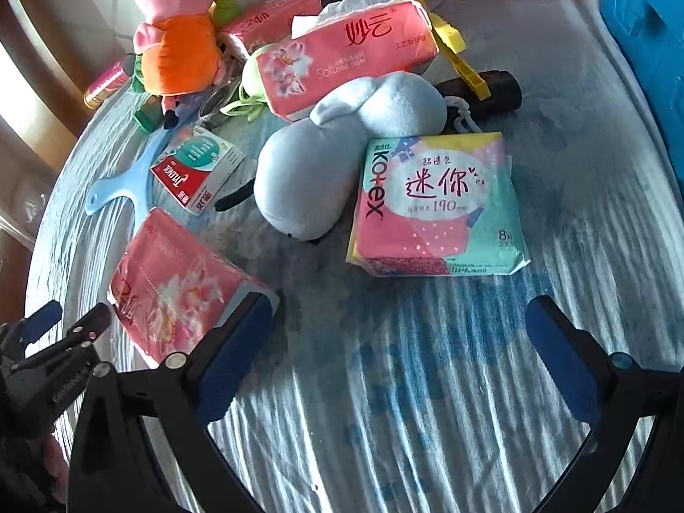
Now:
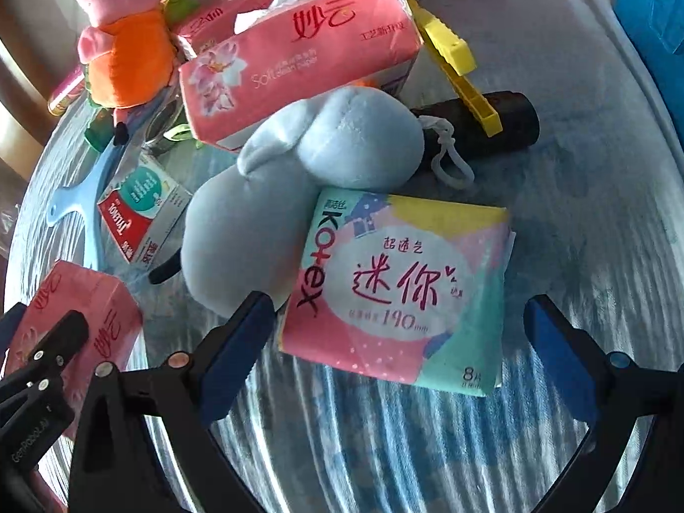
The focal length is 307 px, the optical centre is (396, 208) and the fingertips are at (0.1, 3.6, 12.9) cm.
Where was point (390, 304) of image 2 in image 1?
[436, 197]
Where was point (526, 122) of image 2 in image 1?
[510, 91]
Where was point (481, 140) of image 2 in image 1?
[479, 107]
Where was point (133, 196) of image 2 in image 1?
[190, 157]
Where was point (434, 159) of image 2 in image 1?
[455, 120]
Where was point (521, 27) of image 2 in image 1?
[516, 28]
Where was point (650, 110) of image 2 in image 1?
[626, 90]
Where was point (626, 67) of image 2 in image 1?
[606, 57]
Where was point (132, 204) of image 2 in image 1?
[189, 163]
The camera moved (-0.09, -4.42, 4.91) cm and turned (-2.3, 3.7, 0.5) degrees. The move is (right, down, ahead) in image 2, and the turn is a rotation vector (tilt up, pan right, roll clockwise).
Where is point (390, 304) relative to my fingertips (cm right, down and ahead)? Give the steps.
In image 1: (436, 197)
Lens distortion: small
Corrected for the turn = (436, 197) rotated by (2.3, -3.7, -0.5) degrees = (416, 184)
Shift in y = 184 - 304 = -120 px
Pixels from centre = 184 - 208 = -24 px
Depth = (focal length * move down - pixels from centre * move ahead) / shift = (307 * (-4.42) - (-24) * 4.91) / (-120) = (-1356.94 - (-117.84)) / (-120) = -1239.1 / (-120) = 10.3 cm
Right of the camera: about -0.2 cm
Down from the camera: about 3.4 cm
Offset = (right, down, depth) - fingertips = (-0.2, 3.4, 10.3) - (0.1, 3.6, 12.9) = (-0.3, -0.2, -2.6) cm
If I closed now, would that point be between the fingertips? yes
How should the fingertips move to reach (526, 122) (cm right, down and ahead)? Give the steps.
In image 1: (510, 91)
Lens distortion: too large to triangulate
Estimated depth: about 15.4 cm
Right of the camera: about 7.2 cm
Down from the camera: about -4.7 cm
Offset = (right, down, depth) - fingertips = (7.2, -4.7, 15.4) - (0.1, 3.6, 12.9) = (7.1, -8.3, 2.5) cm
If I closed now, would that point be between the fingertips? no
